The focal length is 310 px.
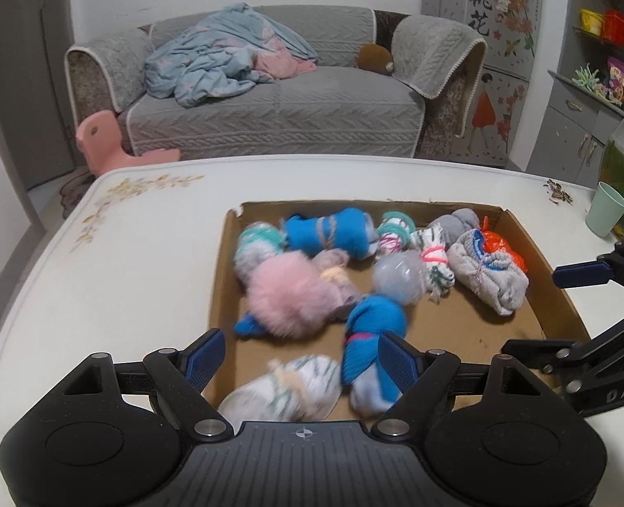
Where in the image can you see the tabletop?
(118, 253)

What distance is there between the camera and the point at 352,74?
1231mm

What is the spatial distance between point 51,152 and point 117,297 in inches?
76.01

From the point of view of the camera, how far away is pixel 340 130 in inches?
43.16

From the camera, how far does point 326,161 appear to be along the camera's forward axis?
0.475 metres

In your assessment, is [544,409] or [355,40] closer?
[544,409]

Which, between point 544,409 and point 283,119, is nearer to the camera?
point 544,409

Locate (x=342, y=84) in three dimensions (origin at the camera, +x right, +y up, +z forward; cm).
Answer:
(12.5, 67.7, 111.0)

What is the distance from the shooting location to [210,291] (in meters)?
0.286

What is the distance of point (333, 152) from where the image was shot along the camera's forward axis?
45.49 inches

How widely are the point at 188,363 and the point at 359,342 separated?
12.5cm

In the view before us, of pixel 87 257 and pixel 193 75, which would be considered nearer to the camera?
pixel 87 257

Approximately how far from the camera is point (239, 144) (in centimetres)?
108.5

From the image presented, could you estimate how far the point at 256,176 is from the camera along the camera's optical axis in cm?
43.8

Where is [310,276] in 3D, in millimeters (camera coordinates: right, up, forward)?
(-1, -17, 228)

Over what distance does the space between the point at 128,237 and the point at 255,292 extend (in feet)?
0.733

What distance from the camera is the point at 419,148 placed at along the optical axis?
1205mm

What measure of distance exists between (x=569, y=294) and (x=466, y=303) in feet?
0.589
